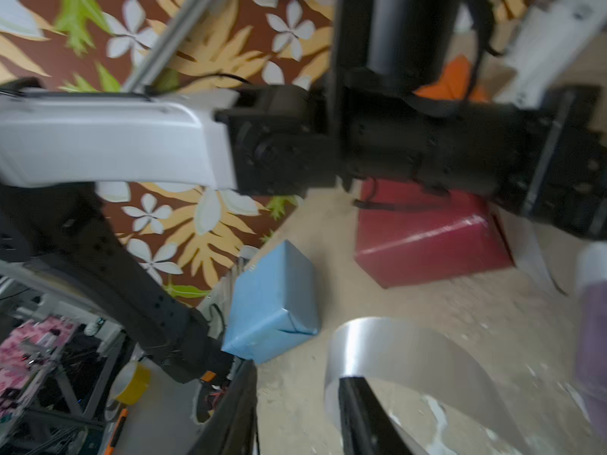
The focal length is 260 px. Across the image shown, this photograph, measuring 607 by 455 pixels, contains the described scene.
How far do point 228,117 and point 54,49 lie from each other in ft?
1.781

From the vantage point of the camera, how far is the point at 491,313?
24.1 cm

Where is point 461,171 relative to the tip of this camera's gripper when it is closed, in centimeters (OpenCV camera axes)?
(10.4, -8.4, 7.3)

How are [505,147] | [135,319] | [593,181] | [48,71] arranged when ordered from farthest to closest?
[48,71], [135,319], [505,147], [593,181]

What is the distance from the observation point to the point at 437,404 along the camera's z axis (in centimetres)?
23.2

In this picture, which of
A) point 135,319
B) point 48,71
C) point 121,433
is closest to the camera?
point 135,319

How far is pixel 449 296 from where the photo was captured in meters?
0.274

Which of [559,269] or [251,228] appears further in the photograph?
[251,228]

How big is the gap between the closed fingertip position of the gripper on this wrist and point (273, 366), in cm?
34.4

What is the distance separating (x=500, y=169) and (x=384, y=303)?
0.205 meters

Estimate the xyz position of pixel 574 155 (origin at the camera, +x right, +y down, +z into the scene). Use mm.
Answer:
(135, -34, 131)

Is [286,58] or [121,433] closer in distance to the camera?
[286,58]

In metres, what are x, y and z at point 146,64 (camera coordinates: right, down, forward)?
(-0.296, -0.285, 0.468)

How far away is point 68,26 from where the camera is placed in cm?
43.7

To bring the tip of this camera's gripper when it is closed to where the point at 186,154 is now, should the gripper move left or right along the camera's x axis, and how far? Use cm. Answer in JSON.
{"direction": "left", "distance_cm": 8.1}

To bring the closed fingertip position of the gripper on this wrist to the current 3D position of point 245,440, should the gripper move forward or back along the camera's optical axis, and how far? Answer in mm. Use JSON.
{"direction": "back", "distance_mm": 19}

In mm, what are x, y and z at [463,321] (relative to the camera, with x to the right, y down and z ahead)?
(155, 85, 253)

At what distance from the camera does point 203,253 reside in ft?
2.253

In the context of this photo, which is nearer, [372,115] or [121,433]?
[372,115]

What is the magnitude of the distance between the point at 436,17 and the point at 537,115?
7.9 centimetres

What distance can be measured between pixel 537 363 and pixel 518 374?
0.050 ft

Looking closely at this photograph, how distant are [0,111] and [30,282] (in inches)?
23.66

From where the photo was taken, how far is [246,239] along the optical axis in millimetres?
707

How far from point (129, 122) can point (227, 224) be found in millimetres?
515

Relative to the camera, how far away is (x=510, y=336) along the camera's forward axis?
0.223m

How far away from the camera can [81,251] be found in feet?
0.833

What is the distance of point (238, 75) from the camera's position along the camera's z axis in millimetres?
546
